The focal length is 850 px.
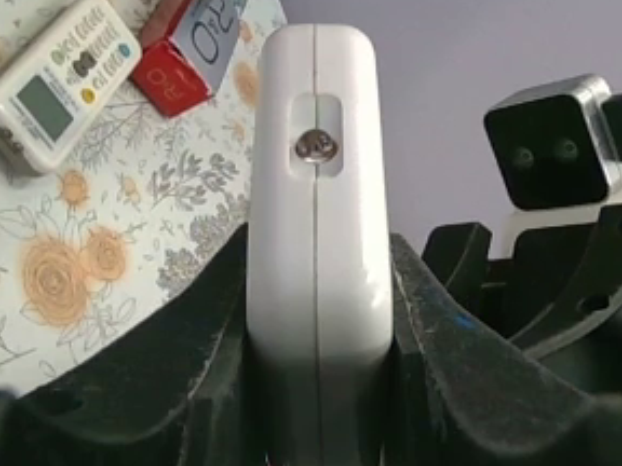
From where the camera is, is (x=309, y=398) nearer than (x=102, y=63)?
Yes

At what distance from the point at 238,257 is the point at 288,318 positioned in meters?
0.032

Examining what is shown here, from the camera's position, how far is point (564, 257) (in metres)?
0.269

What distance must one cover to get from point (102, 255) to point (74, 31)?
120mm

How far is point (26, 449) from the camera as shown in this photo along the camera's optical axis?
0.115ft

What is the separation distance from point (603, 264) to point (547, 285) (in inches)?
1.38

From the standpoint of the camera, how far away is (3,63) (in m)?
0.427

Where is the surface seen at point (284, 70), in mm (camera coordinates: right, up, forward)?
(-4, 22, 111)

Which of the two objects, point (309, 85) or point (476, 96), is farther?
point (476, 96)

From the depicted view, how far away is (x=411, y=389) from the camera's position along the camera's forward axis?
0.273 feet

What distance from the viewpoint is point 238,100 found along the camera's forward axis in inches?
24.75

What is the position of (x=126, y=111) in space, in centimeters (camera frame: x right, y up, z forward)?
(-11.0, 7.3, 50.5)

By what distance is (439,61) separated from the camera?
0.746 metres

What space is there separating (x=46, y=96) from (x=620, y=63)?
47.5 cm

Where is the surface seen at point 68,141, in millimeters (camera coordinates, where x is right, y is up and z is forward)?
(-120, 46, 418)

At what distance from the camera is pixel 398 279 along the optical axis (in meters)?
0.115

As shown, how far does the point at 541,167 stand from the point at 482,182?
45.3 cm

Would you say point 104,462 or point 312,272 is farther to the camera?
point 312,272

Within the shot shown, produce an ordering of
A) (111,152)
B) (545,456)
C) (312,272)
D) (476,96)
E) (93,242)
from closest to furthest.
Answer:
1. (545,456)
2. (312,272)
3. (93,242)
4. (111,152)
5. (476,96)

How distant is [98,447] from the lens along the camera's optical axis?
1.71 inches

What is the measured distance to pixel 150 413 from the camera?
75 mm

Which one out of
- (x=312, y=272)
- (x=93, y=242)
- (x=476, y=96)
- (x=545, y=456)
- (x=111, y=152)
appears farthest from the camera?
(x=476, y=96)

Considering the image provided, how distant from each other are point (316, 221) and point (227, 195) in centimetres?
48.2
